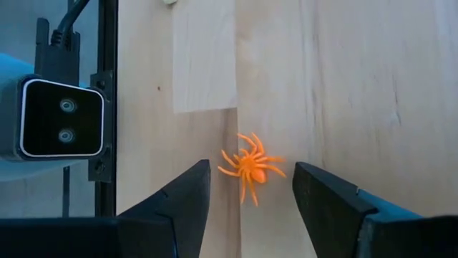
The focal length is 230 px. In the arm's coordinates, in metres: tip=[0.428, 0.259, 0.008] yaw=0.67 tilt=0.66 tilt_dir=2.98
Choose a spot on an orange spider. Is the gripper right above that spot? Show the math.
Orange spider: at (250, 166)
Where the gripper would land: (263, 168)
Gap right in the image ≈ -0.007 m
Gap up in the image ≈ 0.001 m
Image right, in the arm's axes = (cos(yaw), sin(yaw)) = (cos(0.67), sin(0.67)) = (0.784, 0.621)
Image up, in the arm's axes = (-sin(yaw), cos(yaw)) = (-0.621, 0.784)
Move = gap right × image right + gap up × image up = -0.007 × (0.784, 0.621) + 0.001 × (-0.621, 0.784) = (-0.006, -0.004) m
New position = tip + move = (0.428, 0.259) + (-0.006, -0.004) = (0.422, 0.255) m
Distance to move = √((-0.006)² + (-0.004)²) = 0.007 m
Lined up (within 0.02 m)? 0.007 < 0.02, so yes
